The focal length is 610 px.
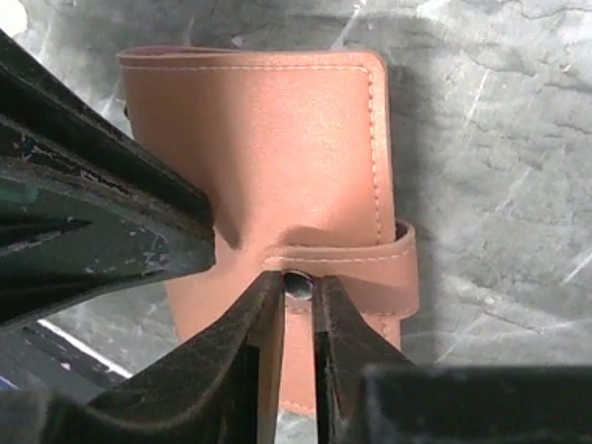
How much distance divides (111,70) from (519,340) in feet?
0.46

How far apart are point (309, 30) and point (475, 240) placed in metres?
0.07

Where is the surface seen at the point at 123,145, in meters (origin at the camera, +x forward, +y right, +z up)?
(0.148, -0.041, 0.018)

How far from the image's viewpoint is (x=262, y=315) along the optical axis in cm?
11.6

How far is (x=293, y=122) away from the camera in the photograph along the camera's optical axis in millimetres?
140

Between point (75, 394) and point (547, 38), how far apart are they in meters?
0.25

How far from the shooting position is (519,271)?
0.15 meters

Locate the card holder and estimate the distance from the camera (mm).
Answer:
(279, 130), 143 mm

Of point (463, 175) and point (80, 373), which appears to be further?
point (80, 373)

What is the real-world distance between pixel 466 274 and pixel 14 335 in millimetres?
223

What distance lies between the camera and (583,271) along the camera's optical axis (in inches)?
5.45

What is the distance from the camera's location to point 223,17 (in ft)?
0.52

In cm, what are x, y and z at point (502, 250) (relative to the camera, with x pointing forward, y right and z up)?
(14.6, 5.0, -0.7)

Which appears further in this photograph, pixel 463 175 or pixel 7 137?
pixel 463 175

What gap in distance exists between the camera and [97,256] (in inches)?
5.68

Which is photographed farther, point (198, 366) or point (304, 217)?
point (304, 217)

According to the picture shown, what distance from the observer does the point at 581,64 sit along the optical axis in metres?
0.12

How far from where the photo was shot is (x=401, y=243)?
0.14 meters
